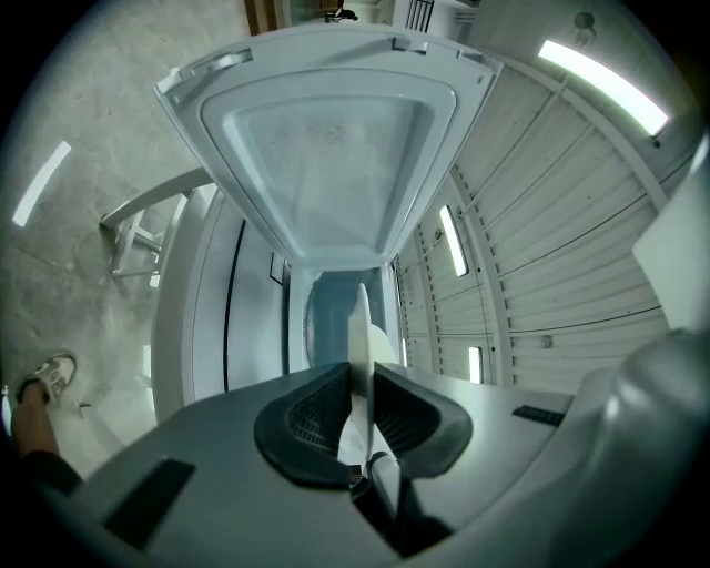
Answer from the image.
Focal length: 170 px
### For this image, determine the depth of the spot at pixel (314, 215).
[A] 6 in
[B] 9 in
B

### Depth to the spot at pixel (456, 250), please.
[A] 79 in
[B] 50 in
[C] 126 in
A

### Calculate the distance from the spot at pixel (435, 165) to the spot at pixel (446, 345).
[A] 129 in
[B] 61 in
A

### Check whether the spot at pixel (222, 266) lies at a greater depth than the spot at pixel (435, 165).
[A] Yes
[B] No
A

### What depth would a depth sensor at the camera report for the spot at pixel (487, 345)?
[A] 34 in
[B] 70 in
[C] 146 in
B

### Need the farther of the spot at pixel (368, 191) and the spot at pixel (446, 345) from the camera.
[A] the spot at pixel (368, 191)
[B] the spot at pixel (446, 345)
B

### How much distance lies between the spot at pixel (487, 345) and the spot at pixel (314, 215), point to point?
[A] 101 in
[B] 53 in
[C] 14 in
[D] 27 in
A

